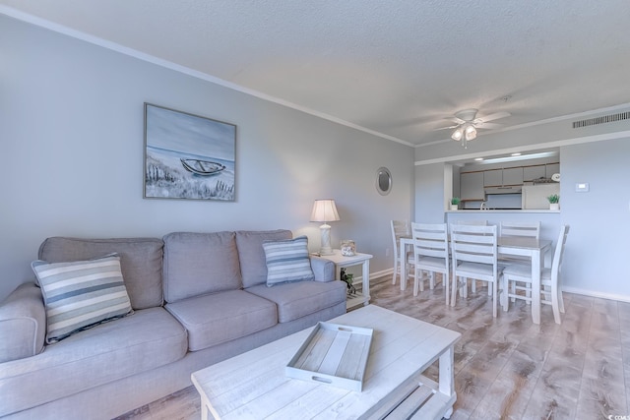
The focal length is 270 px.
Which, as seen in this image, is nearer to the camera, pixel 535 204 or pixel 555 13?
pixel 555 13

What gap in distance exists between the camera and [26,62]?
1.76 metres

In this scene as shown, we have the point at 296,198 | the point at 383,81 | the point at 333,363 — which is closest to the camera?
the point at 333,363

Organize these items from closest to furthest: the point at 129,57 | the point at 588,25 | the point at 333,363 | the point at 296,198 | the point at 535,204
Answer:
the point at 333,363 → the point at 588,25 → the point at 129,57 → the point at 296,198 → the point at 535,204

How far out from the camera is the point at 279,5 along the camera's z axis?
64.5 inches

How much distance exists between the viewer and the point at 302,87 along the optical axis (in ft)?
8.86

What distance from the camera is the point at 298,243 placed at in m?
2.47

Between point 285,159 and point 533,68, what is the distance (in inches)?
94.7

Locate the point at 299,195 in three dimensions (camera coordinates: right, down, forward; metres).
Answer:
(-0.18, -0.17, 3.20)

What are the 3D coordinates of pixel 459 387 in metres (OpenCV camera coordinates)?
(0.87, 1.06, 1.62)

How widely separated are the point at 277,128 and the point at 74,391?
2.56 m

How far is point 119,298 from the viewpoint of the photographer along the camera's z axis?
1.59 metres

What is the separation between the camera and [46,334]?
1292mm

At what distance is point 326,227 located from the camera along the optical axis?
304cm

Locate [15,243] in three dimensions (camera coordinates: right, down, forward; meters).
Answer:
(-1.92, 0.21, 1.73)

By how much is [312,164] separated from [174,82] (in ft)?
5.38

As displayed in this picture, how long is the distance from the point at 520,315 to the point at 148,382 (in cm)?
322

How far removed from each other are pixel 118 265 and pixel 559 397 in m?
2.72

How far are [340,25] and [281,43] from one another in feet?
1.53

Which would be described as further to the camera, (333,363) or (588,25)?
(588,25)

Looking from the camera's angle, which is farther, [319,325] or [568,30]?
[568,30]

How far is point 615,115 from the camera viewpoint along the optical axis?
3150 millimetres

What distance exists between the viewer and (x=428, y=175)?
15.9 feet
